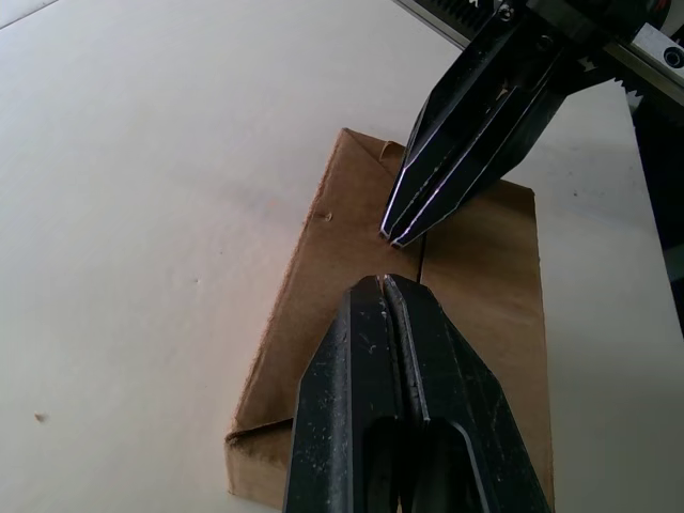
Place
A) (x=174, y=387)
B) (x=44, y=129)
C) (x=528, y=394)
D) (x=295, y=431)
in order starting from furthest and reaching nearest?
(x=44, y=129)
(x=174, y=387)
(x=528, y=394)
(x=295, y=431)

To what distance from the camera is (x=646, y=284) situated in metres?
0.223

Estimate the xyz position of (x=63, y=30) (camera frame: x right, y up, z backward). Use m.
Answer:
(-0.163, 0.131, -0.243)

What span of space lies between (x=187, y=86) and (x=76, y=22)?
86mm

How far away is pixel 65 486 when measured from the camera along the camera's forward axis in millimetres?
117

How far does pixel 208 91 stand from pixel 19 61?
0.097m

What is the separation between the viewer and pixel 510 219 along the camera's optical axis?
0.126 metres

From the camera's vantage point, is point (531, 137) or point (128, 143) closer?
point (531, 137)

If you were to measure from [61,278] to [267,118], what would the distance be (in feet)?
0.434

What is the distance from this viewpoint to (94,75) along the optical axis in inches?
8.86

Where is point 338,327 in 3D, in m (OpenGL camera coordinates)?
(-0.001, -0.013, -0.077)

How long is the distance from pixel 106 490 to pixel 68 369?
41mm

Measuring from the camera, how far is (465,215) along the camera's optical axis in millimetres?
125

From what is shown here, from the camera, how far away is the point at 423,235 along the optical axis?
0.119 m

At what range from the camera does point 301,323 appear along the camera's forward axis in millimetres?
98

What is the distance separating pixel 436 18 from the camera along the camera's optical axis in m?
0.142

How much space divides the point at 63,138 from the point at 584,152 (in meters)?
0.314

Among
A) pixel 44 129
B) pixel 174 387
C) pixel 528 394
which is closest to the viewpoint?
pixel 528 394

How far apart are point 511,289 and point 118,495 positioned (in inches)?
4.91

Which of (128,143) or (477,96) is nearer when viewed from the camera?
(477,96)

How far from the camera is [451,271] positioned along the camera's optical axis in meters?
0.113

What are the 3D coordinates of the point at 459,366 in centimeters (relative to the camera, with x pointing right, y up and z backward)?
(1.8, -1.7, -6.5)

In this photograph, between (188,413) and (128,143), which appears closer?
(188,413)
